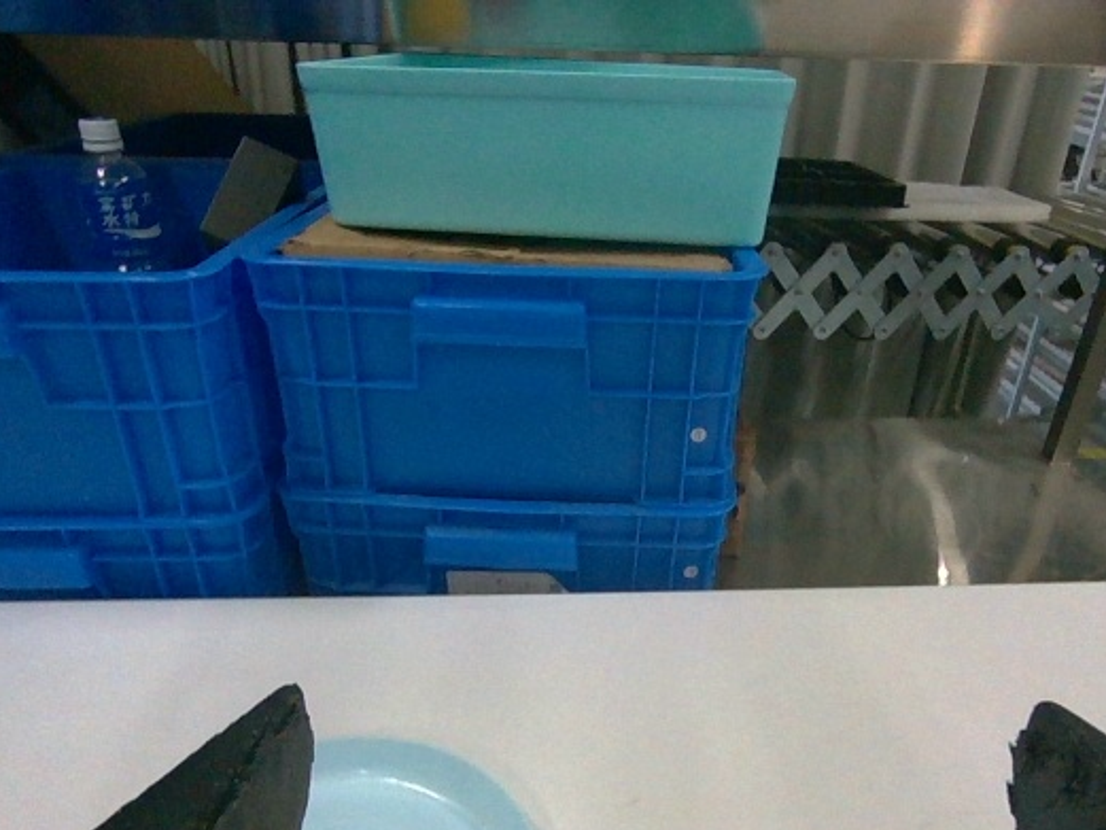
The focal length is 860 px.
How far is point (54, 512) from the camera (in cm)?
53.5
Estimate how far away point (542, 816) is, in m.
0.41
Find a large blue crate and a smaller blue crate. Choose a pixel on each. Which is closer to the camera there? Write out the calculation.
Large blue crate: pixel (431, 381), depth ≈ 53.0 cm
Smaller blue crate: pixel (370, 542), depth ≈ 58.7 cm
Comparison: 53.0 < 58.7
Closer: large blue crate
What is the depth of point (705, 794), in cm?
42.5
